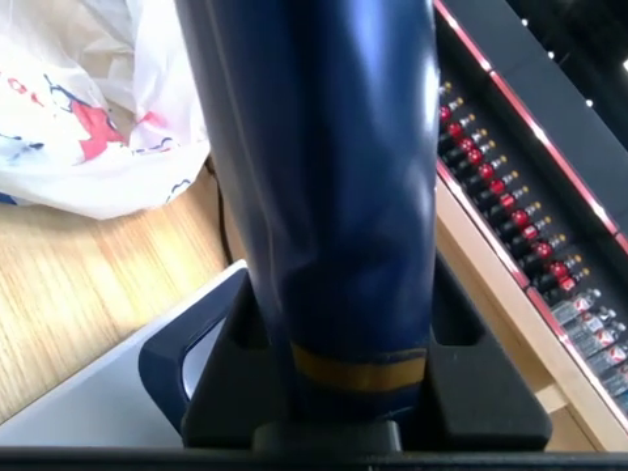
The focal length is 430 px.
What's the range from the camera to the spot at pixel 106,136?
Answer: 29.2cm
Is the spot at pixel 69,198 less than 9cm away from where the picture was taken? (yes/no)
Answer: no
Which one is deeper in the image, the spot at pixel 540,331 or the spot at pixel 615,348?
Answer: the spot at pixel 615,348
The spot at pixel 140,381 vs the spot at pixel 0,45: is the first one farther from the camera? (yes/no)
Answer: no
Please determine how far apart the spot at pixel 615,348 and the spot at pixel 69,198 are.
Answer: 213.7cm
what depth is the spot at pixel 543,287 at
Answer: 185.5cm
